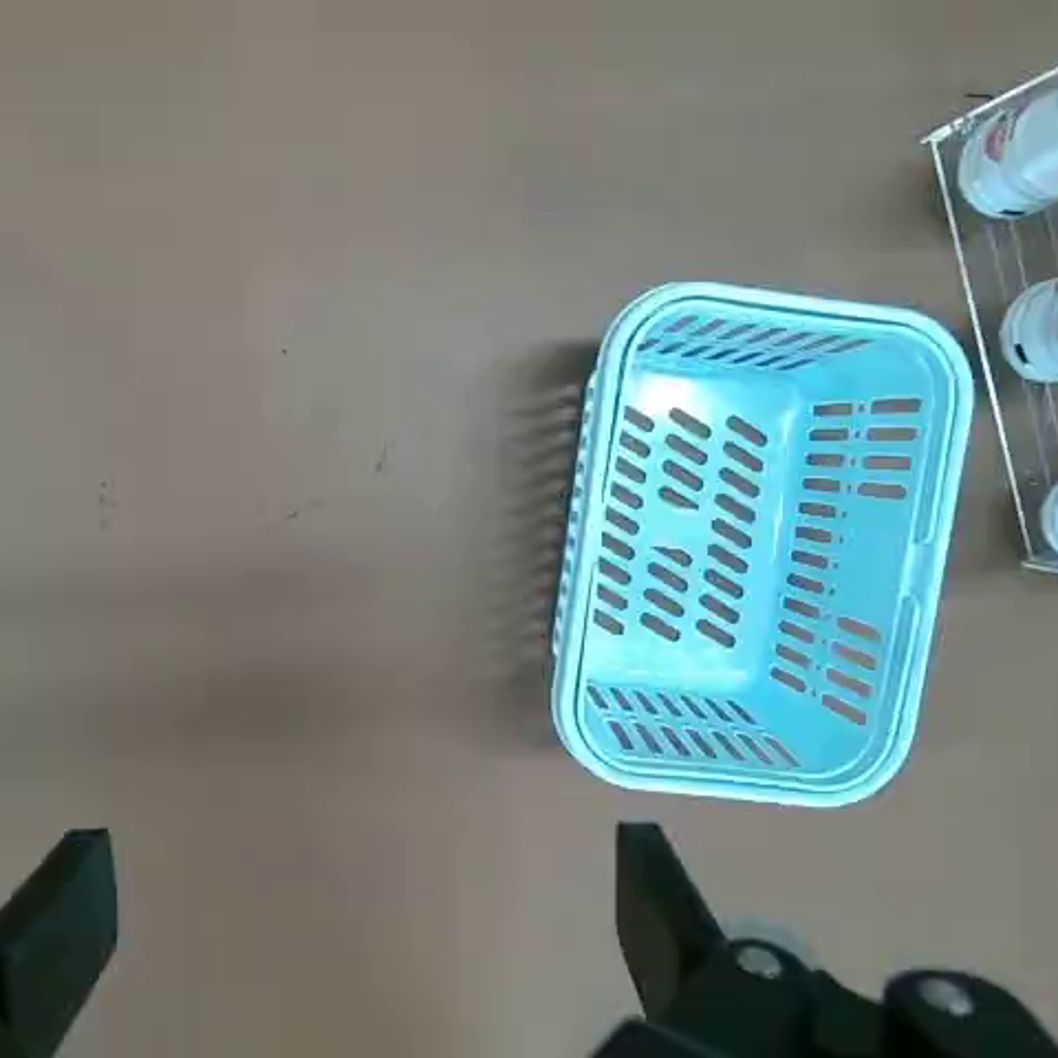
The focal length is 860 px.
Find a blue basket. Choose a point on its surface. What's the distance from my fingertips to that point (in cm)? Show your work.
Where the fingertips would meet: pixel (372, 831), depth ≈ 15.6 cm
Blue basket: pixel (772, 450), depth ≈ 59.6 cm
Ahead = object depth − fingertip depth = 59.6 − 15.6 = 44.0 cm
Right of the fingertips ≈ 25.6 cm
Down from the fingertips ≈ -11.2 cm
Total distance = √(ahead² + right² + down²) = √(44.0² + 25.6² + (-11.2)²) = 52.1 cm
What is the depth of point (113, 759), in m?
0.609
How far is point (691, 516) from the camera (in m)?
0.601
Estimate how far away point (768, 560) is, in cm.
60.1
